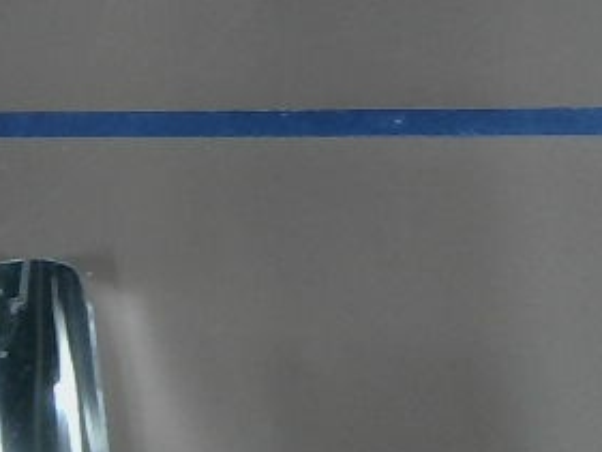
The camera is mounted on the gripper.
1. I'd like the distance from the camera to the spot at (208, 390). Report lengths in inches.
15.2 inches
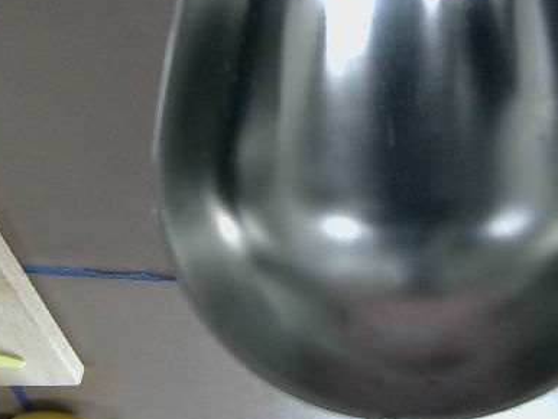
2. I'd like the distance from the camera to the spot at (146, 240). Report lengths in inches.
17.4 inches
